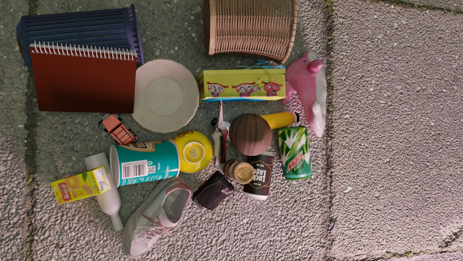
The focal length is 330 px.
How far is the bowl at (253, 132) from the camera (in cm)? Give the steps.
Edges: (229, 134), (272, 134)
Physical size ≈ 11.4 cm
Size in pixels = 272 - 229 = 43 px
Distance from the camera = focal length · physical size / size in pixels = 330 · 11.4 / 43 = 87.5 cm
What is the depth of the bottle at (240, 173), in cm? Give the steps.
Edges: (224, 172), (254, 172)
Physical size ≈ 8.1 cm
Size in pixels = 254 - 224 = 30 px
Distance from the camera = focal length · physical size / size in pixels = 330 · 8.1 / 30 = 89.1 cm
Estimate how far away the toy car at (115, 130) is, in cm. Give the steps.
Edges: (104, 115), (131, 143)
Physical size ≈ 9.6 cm
Size in pixels = √((131 - 104)² + (143 - 115)²) = 39 px
Distance from the camera = focal length · physical size / size in pixels = 330 · 9.6 / 39 = 81.2 cm
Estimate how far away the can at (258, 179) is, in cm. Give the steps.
Edges: (265, 151), (258, 199)
Physical size ≈ 13.3 cm
Size in pixels = √((265 - 258)² + (199 - 151)²) = 49 px
Distance from the camera = focal length · physical size / size in pixels = 330 · 13.3 / 49 = 89.6 cm
